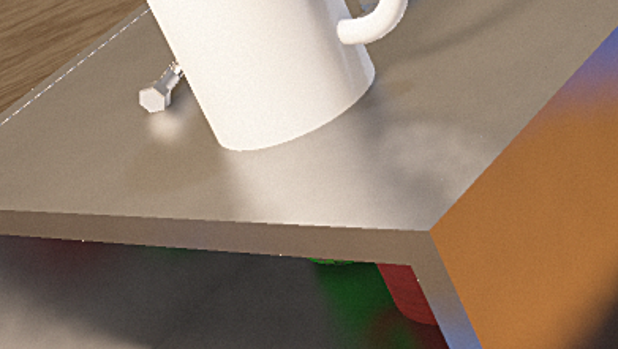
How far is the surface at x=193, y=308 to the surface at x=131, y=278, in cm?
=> About 5.0cm, straight-line.
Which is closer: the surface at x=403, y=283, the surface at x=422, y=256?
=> The surface at x=422, y=256, it seems.
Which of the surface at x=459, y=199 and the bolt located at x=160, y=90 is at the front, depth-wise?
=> I'd say the surface at x=459, y=199.
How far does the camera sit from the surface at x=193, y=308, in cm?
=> Its depth is about 80.7cm.
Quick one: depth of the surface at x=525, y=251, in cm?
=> About 46.5cm from the camera.
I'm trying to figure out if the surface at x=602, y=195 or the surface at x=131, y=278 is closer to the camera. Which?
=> The surface at x=602, y=195 is closer to the camera.
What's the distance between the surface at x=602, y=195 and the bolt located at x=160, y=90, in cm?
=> 21.6cm or so.
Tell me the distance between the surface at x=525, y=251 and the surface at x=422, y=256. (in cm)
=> Roughly 4.3cm.
